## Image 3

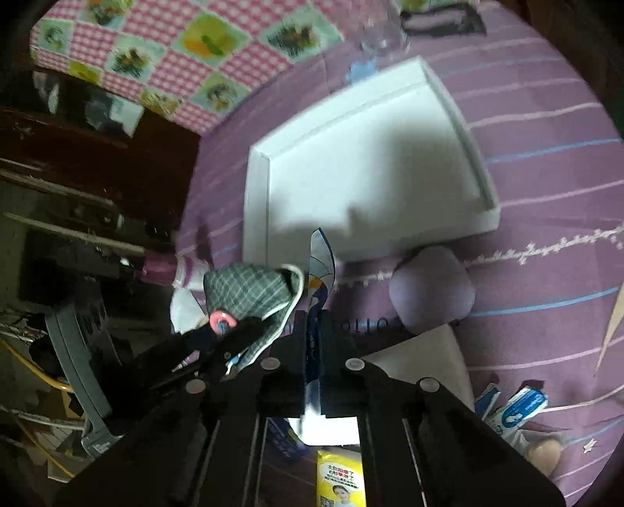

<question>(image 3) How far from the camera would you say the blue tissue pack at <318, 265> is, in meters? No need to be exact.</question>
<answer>0.14</answer>
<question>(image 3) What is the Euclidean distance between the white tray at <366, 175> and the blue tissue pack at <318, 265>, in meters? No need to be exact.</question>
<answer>0.15</answer>
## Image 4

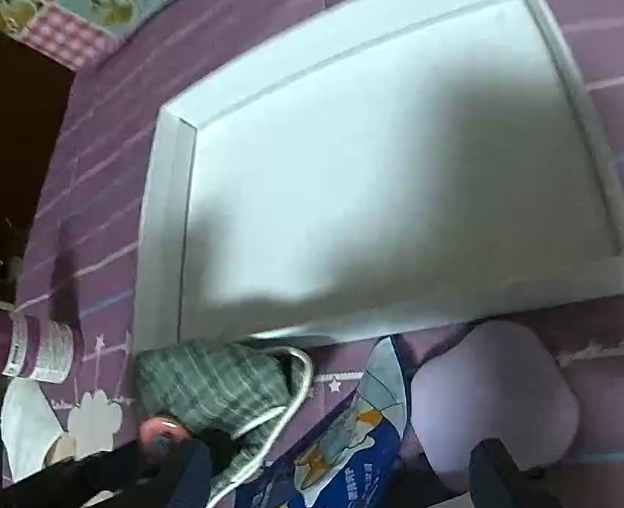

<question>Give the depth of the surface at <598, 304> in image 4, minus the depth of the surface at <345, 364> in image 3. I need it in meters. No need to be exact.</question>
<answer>0.09</answer>
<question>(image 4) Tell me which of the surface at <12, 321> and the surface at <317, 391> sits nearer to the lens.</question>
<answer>surface at <317, 391></answer>
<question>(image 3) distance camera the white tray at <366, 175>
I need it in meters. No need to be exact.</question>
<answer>0.24</answer>
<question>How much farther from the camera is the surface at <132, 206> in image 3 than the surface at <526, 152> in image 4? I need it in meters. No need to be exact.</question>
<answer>0.90</answer>
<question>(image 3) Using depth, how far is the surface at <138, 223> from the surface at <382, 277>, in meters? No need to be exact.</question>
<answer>2.72</answer>
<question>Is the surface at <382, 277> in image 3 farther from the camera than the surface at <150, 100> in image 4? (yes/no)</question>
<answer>no</answer>
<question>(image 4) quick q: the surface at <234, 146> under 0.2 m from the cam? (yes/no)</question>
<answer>no</answer>
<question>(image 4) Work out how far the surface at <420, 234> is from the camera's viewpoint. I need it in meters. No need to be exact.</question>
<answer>0.22</answer>
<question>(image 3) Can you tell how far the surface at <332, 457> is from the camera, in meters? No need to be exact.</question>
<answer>0.17</answer>
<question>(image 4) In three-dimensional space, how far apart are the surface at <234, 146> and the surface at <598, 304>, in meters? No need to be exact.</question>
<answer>0.25</answer>
